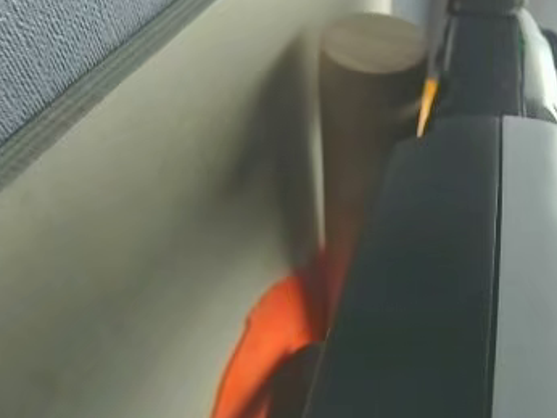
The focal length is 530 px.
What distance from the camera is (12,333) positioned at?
0.276 feet

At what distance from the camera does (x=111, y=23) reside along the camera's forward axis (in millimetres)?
86

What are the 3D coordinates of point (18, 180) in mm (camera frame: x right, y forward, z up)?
(-32, 76, 4)

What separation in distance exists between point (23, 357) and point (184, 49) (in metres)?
0.053

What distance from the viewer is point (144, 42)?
0.090 metres

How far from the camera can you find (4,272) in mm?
80

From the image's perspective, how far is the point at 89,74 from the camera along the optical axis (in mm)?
86

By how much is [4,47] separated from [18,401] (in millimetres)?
51

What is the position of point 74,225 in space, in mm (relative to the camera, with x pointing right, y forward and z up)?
(-29, 87, -2)

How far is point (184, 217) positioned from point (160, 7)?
3.9 cm

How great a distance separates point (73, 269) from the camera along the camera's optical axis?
0.090 meters

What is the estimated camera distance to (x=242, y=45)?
109 mm

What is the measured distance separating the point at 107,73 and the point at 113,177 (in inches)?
0.64

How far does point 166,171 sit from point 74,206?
0.063 ft

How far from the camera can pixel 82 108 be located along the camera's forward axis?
0.083 m

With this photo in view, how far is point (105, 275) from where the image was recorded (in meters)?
0.097

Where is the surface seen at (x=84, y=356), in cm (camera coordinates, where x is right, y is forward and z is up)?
(-3.1, 9.9, -2.4)
